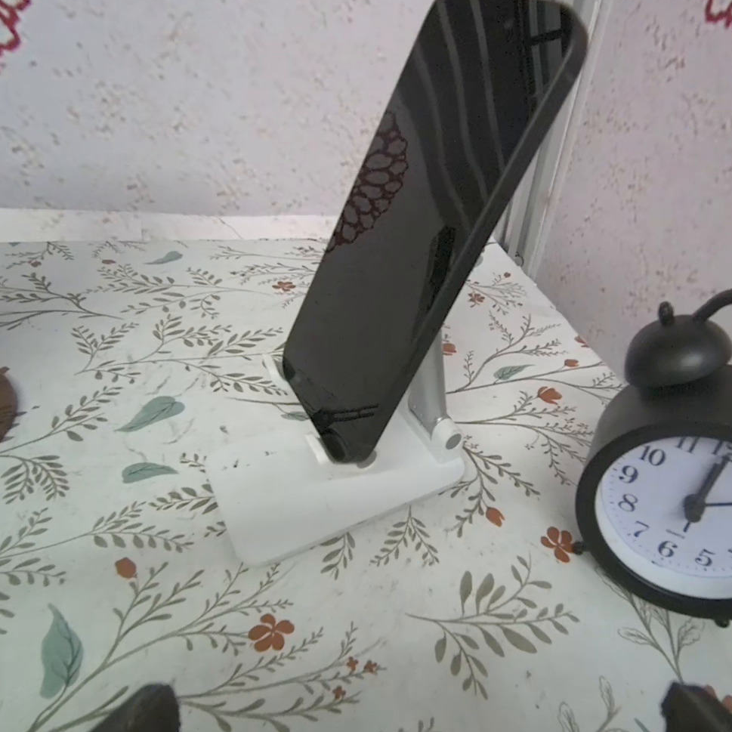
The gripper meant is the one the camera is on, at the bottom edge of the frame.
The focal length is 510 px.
[request] sideways and vertical correction to aim the gripper at the phone at (492, 68)? Report lengths in inches.
[reply] Right by 0.9 in, up by 4.3 in
[request] Is the clock at (708, 515) on the gripper's right or left side?
[reply] Right
[request] what's the forward distance to the phone at (492, 68) from the fingertips along the approach axis
Report lengths in inches.
[reply] Approximately 4.5 in
